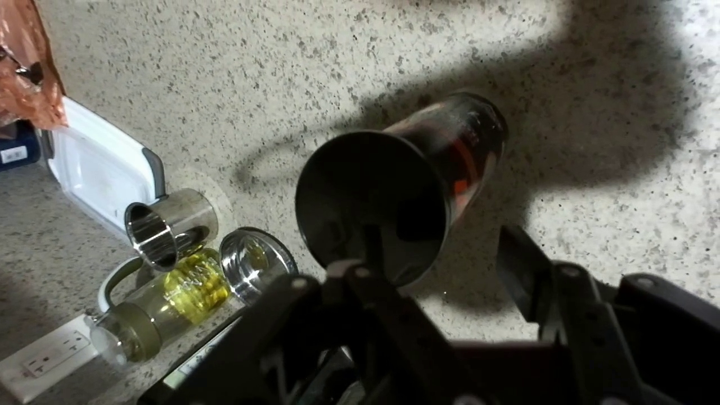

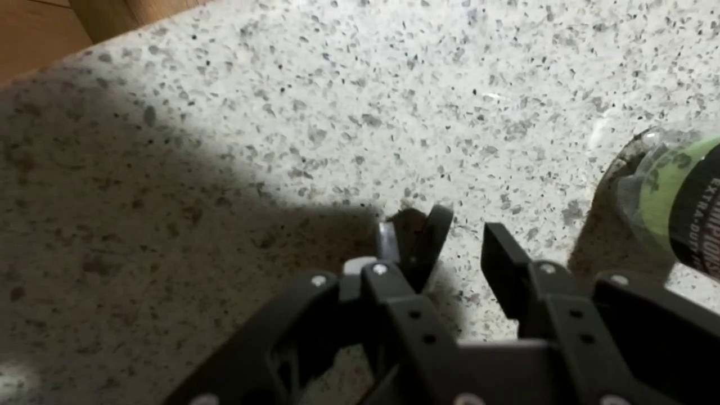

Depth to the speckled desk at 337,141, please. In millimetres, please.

211

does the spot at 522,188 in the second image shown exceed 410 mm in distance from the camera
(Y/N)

N

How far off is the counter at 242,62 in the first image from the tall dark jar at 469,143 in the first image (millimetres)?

335

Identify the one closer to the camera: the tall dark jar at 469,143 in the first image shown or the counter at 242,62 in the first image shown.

tall dark jar

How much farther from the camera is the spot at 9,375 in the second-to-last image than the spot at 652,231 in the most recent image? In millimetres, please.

280

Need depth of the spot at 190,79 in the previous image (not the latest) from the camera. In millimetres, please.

527

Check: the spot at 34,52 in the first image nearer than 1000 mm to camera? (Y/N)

Y

